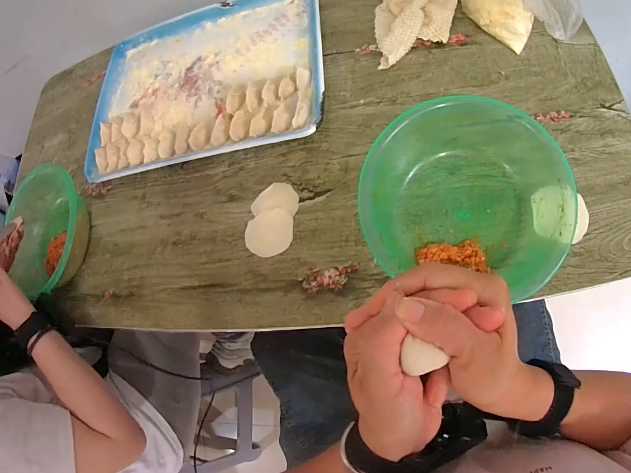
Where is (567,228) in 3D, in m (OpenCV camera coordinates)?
(0.257, -0.004, 0.332)

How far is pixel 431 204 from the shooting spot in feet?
1.468

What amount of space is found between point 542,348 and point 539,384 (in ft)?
1.130

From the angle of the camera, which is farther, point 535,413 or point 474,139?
point 474,139

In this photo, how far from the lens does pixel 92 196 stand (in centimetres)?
59.5

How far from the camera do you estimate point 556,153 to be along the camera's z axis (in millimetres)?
344

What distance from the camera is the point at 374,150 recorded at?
1.295 feet

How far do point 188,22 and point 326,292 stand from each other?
563 millimetres

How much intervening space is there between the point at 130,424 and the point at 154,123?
1.524 feet

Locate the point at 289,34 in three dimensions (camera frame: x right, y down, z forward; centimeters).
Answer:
(-4.9, -32.9, 56.5)

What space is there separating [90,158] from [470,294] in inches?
25.15

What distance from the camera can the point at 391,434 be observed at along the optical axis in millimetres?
206

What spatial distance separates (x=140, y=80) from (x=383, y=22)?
0.448 m

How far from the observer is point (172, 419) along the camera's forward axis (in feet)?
2.017

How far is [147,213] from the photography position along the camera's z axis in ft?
1.787

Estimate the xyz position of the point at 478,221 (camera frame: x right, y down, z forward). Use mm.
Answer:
(192, -16, 425)

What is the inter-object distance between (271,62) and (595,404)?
0.597 meters

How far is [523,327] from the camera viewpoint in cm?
50.1

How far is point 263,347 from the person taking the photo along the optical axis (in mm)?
591
